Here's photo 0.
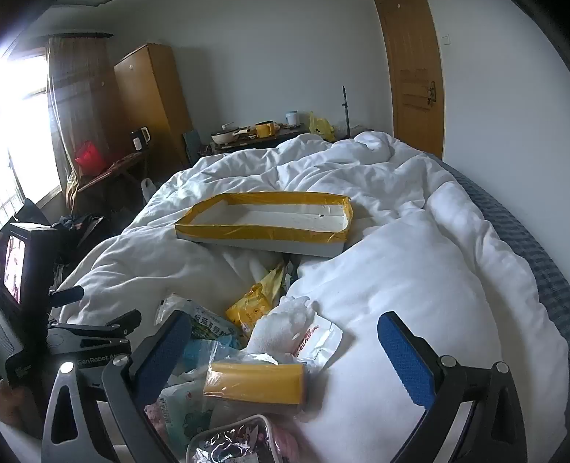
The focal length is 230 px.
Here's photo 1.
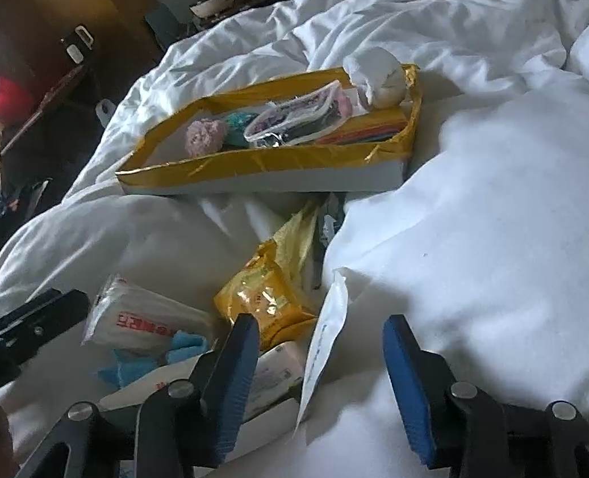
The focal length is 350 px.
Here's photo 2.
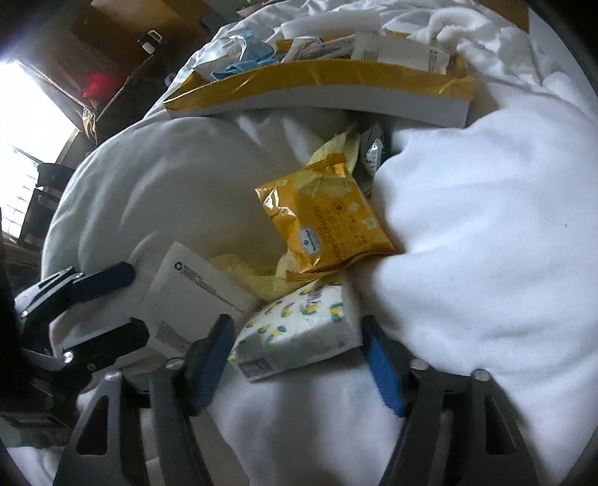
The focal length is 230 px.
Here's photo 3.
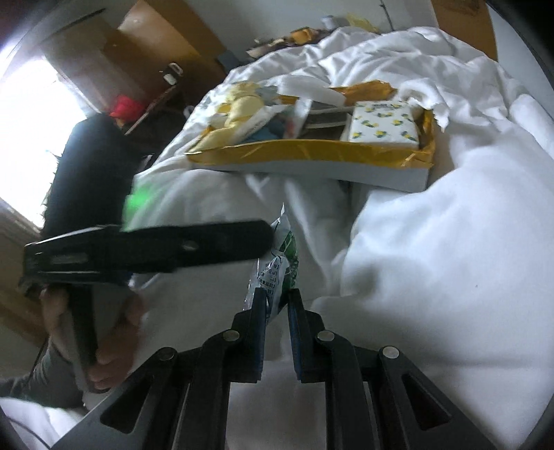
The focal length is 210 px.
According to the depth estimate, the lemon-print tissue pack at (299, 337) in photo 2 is 10.2cm from the camera.
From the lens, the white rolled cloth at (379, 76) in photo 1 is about 25.0cm away.
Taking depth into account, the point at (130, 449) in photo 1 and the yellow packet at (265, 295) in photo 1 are 16.2cm apart.
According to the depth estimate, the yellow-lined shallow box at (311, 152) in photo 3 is 15.3cm from the camera.
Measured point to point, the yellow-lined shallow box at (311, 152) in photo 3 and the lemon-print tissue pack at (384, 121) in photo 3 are 7.2cm apart.
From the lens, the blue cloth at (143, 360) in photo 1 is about 21.1cm away.
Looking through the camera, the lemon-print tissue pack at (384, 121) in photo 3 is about 14.0cm away.
